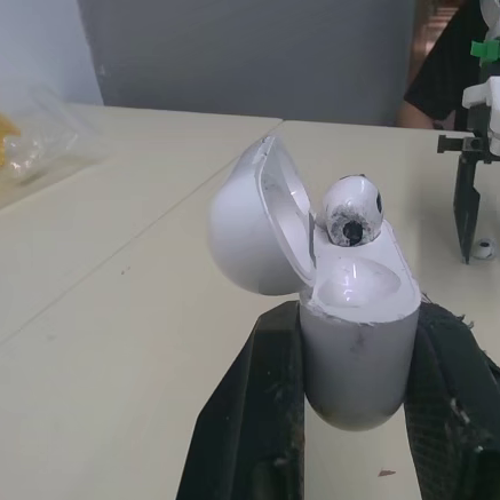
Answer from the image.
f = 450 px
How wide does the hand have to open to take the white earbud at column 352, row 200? 1.1 centimeters
